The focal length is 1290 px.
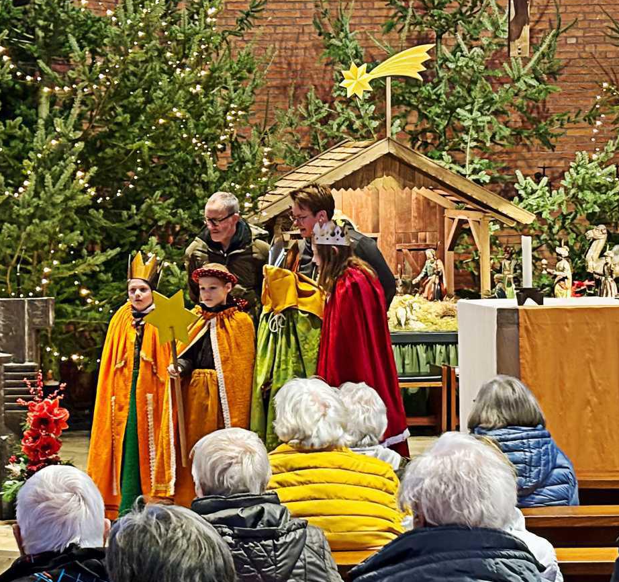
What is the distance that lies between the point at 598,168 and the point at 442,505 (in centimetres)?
1025

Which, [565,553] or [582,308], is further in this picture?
[582,308]

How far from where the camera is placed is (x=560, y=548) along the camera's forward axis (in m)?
4.21

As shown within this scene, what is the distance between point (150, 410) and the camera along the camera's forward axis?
5.73 meters

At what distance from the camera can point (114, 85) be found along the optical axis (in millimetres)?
10167

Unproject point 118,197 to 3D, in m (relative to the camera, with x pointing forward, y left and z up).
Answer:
(10.69, 1.58, 0.78)

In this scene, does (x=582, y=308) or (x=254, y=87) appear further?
(x=254, y=87)

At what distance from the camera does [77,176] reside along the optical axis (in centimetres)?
970

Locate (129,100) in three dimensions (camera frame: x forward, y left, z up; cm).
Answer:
(1027, 144, 152)

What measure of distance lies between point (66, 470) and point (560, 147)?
35.2 feet

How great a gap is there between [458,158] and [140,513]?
10.9 meters

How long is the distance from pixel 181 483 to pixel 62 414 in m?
0.81

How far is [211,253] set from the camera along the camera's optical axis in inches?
230

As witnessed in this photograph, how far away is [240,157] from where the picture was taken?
11403 millimetres

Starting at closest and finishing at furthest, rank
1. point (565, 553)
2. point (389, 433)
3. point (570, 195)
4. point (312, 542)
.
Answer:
point (312, 542)
point (565, 553)
point (389, 433)
point (570, 195)

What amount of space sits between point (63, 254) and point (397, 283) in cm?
313

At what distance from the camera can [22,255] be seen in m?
9.55

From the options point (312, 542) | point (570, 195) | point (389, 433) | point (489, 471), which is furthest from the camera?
point (570, 195)

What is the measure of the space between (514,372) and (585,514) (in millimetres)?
1776

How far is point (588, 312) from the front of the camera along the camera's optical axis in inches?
240

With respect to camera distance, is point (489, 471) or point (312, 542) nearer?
point (489, 471)

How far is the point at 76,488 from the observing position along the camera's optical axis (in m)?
2.87

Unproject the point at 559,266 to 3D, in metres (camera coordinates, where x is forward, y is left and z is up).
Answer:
(9.41, -1.83, 0.18)
